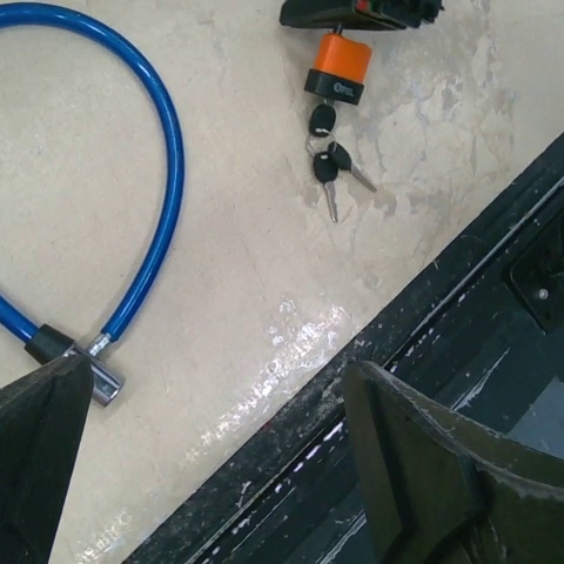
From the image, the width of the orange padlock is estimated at four centimetres.
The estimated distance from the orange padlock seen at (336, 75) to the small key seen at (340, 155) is six centimetres.
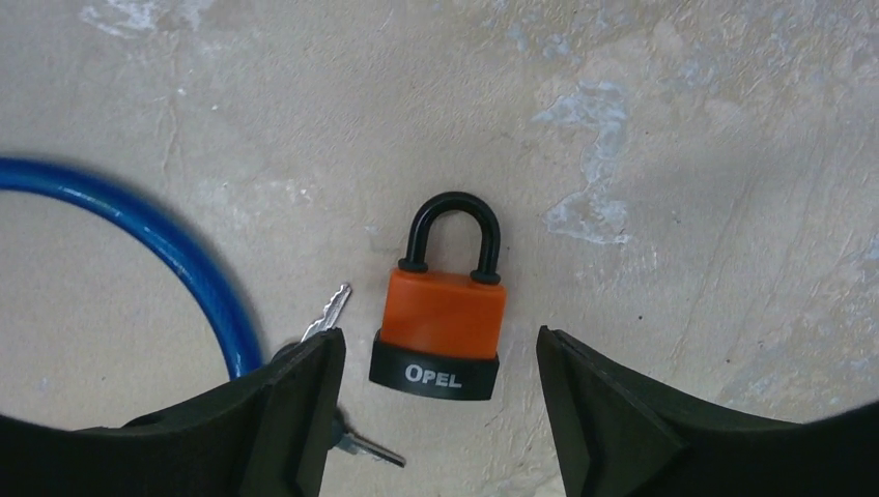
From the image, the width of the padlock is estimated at four centimetres.
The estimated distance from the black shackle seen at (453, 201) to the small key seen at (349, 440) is eleven centimetres.
